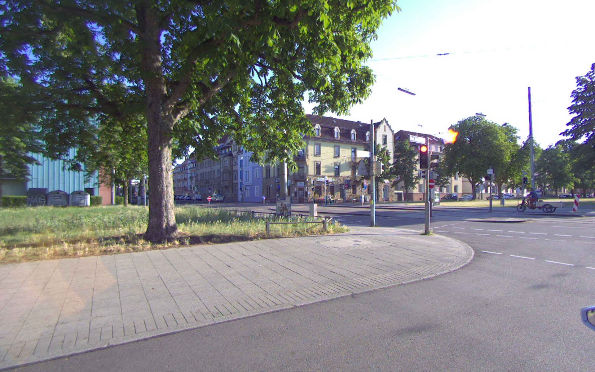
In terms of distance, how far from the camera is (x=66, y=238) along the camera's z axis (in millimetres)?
7189

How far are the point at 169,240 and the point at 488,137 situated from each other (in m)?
61.9

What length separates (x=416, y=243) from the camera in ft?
26.7

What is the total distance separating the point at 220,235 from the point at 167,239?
1299mm

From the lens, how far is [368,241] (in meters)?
8.32

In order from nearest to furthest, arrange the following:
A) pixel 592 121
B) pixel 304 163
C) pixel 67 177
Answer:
pixel 592 121 → pixel 67 177 → pixel 304 163

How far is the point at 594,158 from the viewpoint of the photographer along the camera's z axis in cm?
2790

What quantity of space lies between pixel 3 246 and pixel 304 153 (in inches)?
1979

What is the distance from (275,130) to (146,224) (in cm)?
564

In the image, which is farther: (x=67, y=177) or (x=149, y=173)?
(x=67, y=177)

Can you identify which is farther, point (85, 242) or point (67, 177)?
point (67, 177)

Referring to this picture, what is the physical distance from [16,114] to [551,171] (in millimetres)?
102481

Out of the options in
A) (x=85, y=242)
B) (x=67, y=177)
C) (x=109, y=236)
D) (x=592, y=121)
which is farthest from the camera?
(x=67, y=177)

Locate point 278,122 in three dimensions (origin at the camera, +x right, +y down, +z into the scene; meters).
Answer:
(-0.75, -2.21, 10.75)

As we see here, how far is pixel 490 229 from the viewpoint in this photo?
12.1 m

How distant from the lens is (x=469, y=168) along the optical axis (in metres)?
56.5

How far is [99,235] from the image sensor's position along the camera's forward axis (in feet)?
24.5

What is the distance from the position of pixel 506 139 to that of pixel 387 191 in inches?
1006

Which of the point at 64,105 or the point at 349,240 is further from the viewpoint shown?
the point at 64,105

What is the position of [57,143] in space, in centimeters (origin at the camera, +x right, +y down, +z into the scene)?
(-848, -150, 1070)

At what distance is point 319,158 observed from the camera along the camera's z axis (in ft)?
188

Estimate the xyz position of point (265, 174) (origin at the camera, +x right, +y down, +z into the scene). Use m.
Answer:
(-7.24, -2.82, 64.78)

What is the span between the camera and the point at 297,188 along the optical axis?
5628 cm
